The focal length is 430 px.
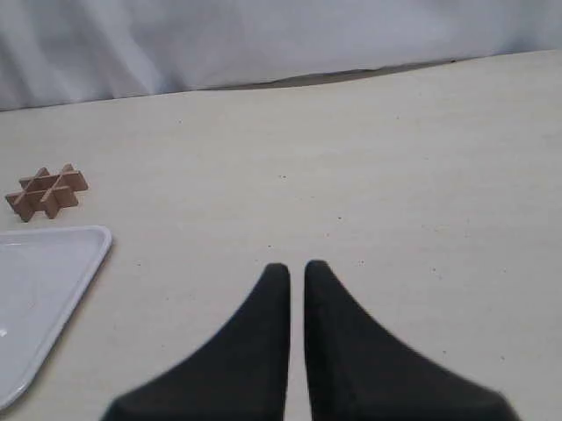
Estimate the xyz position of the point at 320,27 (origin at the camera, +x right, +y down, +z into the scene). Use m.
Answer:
(0.058, -0.233, 0.612)

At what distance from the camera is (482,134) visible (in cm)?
48.5

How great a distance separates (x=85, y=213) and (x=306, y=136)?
0.27 metres

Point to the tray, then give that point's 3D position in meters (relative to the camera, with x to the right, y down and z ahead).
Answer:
(35, 281), at (-0.226, 0.082, 0.405)

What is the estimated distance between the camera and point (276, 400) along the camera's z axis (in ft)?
0.19

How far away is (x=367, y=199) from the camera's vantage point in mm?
424

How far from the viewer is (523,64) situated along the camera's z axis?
60.7cm

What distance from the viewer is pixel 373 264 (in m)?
0.36

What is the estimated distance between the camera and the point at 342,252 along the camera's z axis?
37.2 centimetres

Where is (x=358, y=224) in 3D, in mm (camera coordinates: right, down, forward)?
(72, 29, 397)

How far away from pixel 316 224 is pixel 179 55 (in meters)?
0.41

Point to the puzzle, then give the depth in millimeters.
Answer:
[46, 192], 490 millimeters

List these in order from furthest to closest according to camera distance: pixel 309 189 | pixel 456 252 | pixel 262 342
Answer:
pixel 309 189 > pixel 456 252 > pixel 262 342

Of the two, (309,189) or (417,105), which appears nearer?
(309,189)

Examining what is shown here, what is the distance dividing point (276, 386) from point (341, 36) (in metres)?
0.61

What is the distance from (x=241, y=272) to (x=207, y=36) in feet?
1.36

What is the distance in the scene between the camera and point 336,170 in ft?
1.55

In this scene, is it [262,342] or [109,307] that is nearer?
[262,342]

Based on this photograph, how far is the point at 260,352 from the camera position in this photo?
7.2 cm
